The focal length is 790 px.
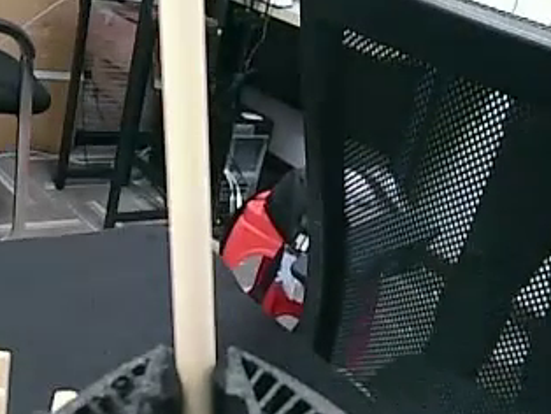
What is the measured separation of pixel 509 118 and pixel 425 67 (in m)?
0.055

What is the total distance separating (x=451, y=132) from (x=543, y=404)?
0.164 meters

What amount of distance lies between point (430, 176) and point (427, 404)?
0.154m

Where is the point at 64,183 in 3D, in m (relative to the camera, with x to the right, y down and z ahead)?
(-0.589, -0.066, 2.203)

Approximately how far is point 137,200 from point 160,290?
1661 millimetres

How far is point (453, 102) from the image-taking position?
431mm

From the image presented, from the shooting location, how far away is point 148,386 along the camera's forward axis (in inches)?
4.56

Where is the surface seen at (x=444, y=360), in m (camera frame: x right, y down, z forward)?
(0.105, 0.096, 0.497)

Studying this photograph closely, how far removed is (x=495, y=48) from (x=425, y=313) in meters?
0.180

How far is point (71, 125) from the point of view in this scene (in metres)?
2.267

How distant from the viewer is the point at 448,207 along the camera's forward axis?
46.0 centimetres

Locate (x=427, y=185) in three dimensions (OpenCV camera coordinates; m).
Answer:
(0.088, -0.013, 0.467)

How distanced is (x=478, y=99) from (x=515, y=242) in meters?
0.082

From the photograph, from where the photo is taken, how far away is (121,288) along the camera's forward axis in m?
0.507

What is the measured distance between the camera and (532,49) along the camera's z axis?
14.80 inches

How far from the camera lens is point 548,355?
447 mm

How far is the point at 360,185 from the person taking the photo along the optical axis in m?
0.512

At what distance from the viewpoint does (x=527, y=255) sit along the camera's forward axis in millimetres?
435
